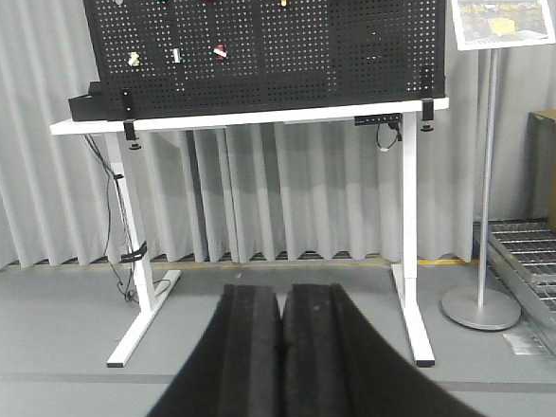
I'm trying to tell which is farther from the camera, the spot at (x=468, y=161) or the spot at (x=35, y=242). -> spot at (x=35, y=242)
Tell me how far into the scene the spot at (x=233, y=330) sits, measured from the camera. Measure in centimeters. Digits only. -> 9
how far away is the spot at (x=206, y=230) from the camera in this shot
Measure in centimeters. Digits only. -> 227
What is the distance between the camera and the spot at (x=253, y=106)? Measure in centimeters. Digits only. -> 137
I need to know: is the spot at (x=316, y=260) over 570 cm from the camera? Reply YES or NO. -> NO
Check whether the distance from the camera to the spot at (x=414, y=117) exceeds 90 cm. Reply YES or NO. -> YES
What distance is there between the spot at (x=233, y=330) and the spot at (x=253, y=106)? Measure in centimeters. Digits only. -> 132
